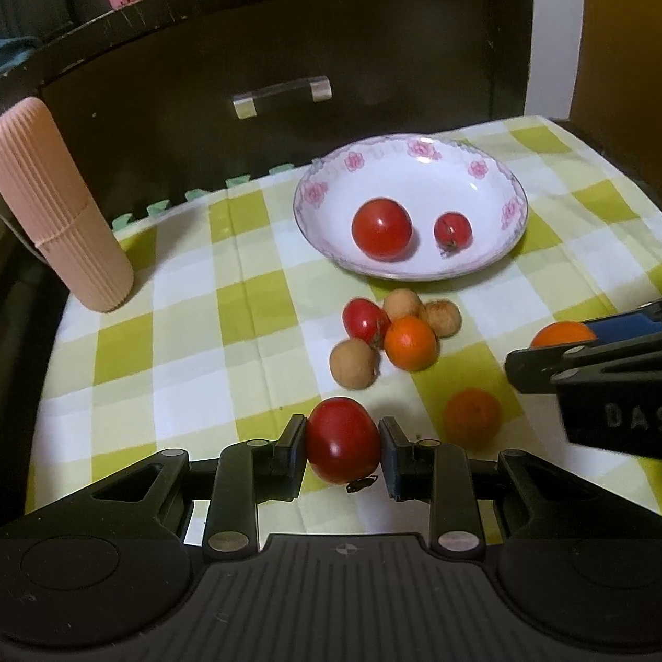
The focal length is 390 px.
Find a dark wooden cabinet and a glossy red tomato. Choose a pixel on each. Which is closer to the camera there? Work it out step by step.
Dark wooden cabinet: at (295, 51), depth ≈ 28.9 cm
Glossy red tomato: at (343, 439), depth ≈ 13.6 cm
Depths: 13.6 < 28.9
Closer: glossy red tomato
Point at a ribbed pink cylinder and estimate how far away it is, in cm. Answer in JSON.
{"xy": [55, 213], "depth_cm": 20.6}
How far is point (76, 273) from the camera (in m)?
0.249
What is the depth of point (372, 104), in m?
0.350
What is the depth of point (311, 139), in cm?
36.9
